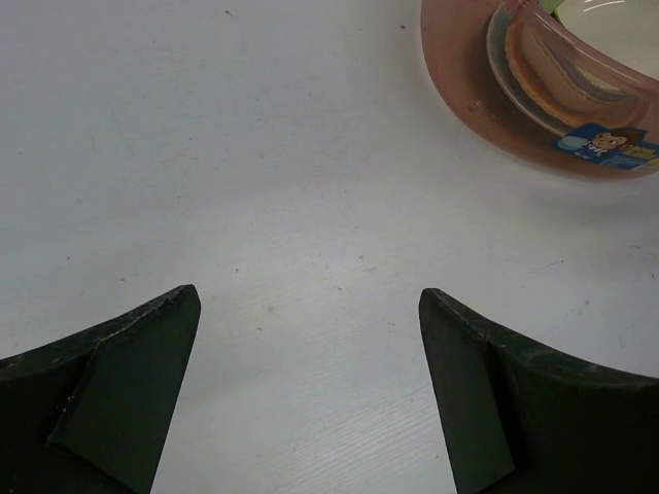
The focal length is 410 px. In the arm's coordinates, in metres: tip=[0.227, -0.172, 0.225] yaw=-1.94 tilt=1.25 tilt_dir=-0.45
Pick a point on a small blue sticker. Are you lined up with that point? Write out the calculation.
Small blue sticker: at (608, 144)
Spot straight below the gripper: (260, 353)
Error right in the image ~ 0.313 m
Error up in the image ~ 0.193 m
Image right, in the arm's axes = (cos(yaw), sin(yaw)) = (cos(-1.94), sin(-1.94)) = (-0.361, -0.933)
Image up, in the arm's axes = (-sin(yaw), cos(yaw)) = (0.933, -0.361)
Move = error right * image right + error up * image up = 0.313 * (-0.361, -0.933) + 0.193 * (0.933, -0.361) = (0.067, -0.362) m
Target = tip + move = (0.227, -0.172) + (0.067, -0.362) = (0.294, -0.534) m
Length of the move = sqrt(0.067**2 + (-0.362)**2) = 0.368 m
Lined up (within 0.02 m)? 0.368 >= 0.02, so no
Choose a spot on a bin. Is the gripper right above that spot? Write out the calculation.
Bin: at (463, 77)
Spot straight below the gripper: (260, 353)
Error right in the image ~ 0.221 m
Error up in the image ~ 0.323 m
Image right, in the arm's axes = (cos(yaw), sin(yaw)) = (cos(-1.94), sin(-1.94)) = (-0.361, -0.933)
Image up, in the arm's axes = (-sin(yaw), cos(yaw)) = (0.933, -0.361)
Move = error right * image right + error up * image up = 0.221 * (-0.361, -0.933) + 0.323 * (0.933, -0.361) = (0.222, -0.323) m
Target = tip + move = (0.227, -0.172) + (0.222, -0.323) = (0.449, -0.495) m
Length of the move = sqrt(0.222**2 + (-0.323)**2) = 0.392 m
Lined up (within 0.02 m)? 0.392 >= 0.02, so no
